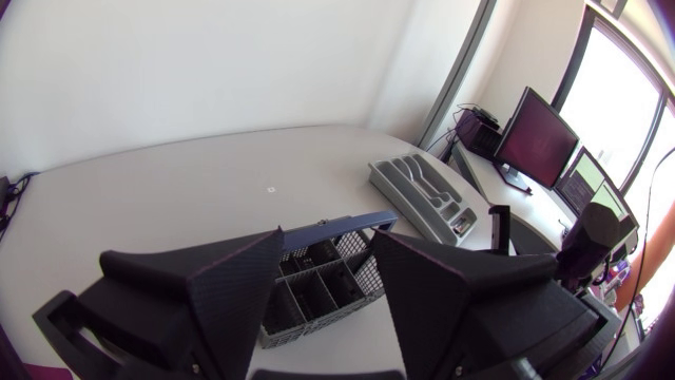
Please report the distance between the lens and the organizer at pixel 422,195. I'd say 672 millimetres.
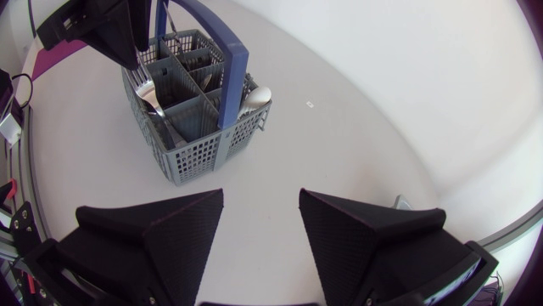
Please report the distance between the lens and the rounded spoon at pixel 258,96. I'd say 247 millimetres.
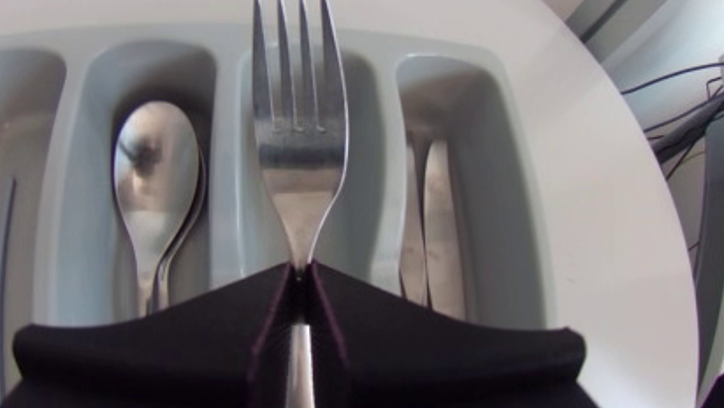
Please report the distance between the lens and the sorted spoon at pixel 159,160. I'd say 159 millimetres.
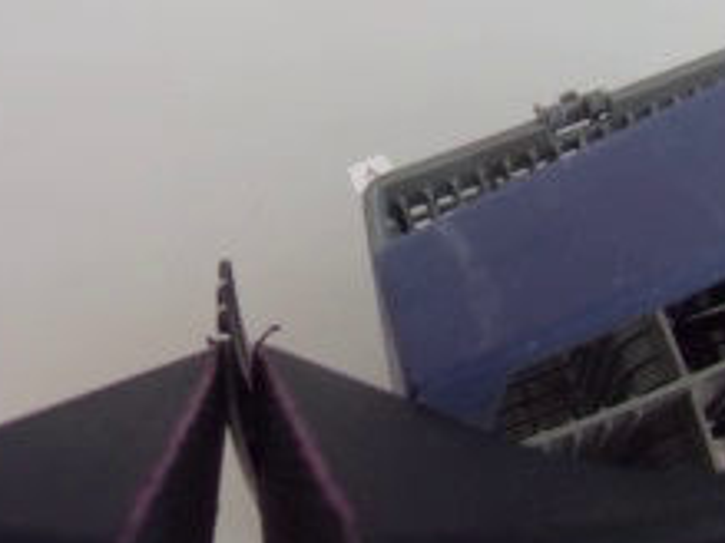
Please report the distance between the lens and pixel 273,249. I'd say 324 millimetres.
